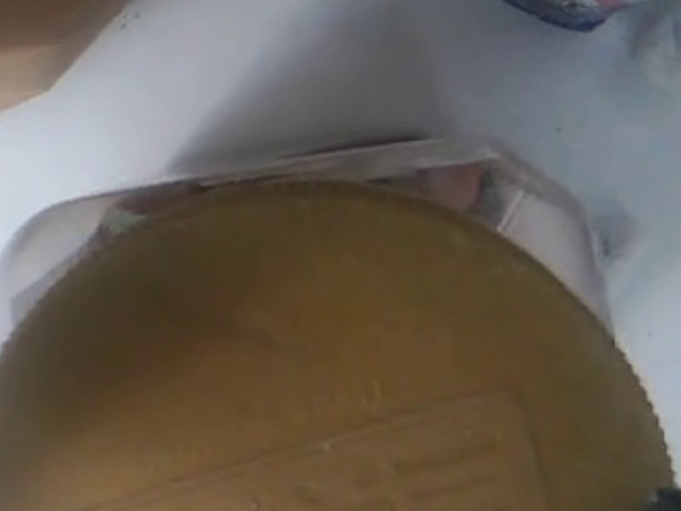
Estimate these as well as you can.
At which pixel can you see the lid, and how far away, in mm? (297, 505), 116 mm
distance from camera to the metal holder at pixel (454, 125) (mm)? Not in frame.
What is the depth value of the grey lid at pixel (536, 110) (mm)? Not in the image.
